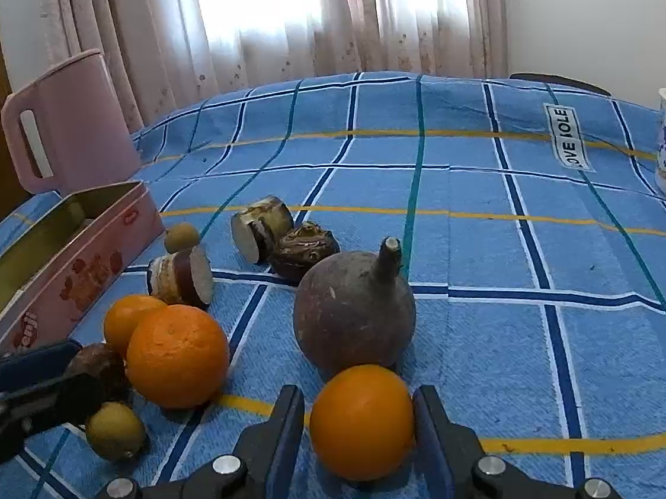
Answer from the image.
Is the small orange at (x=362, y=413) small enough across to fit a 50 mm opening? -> Yes
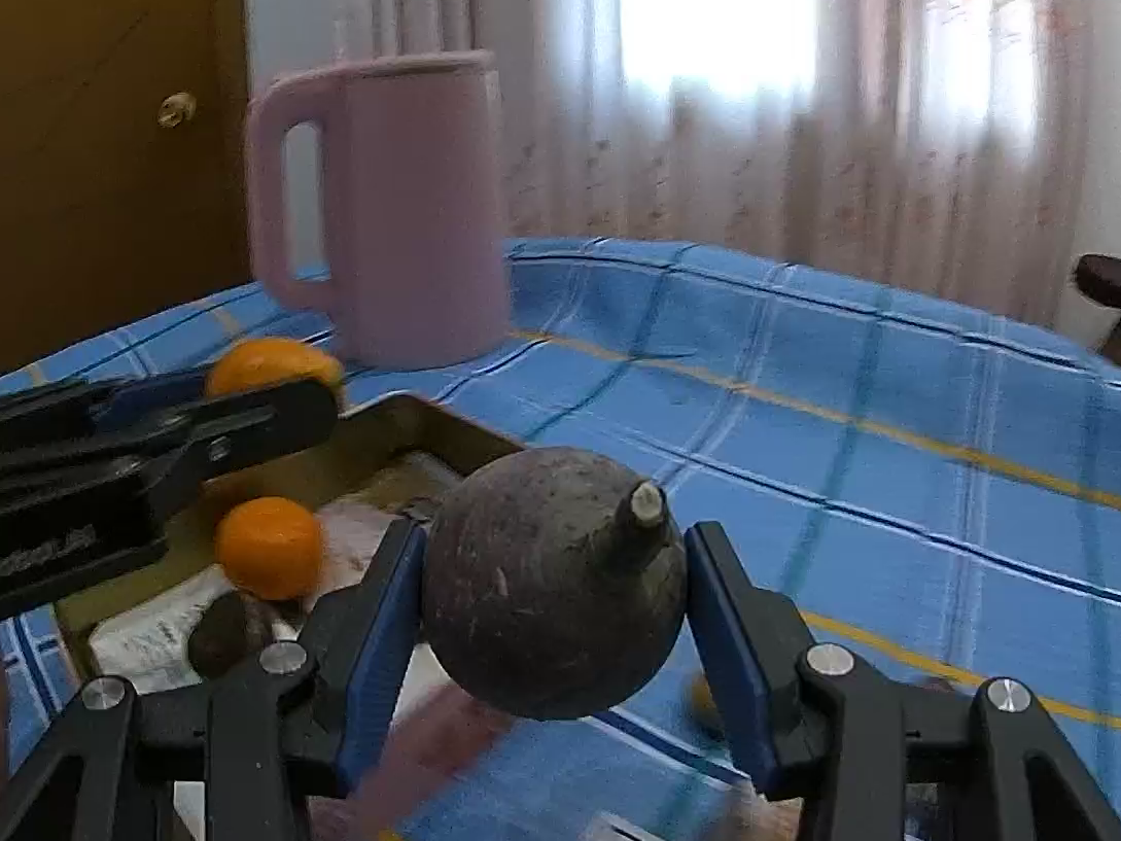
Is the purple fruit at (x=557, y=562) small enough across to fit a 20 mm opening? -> No
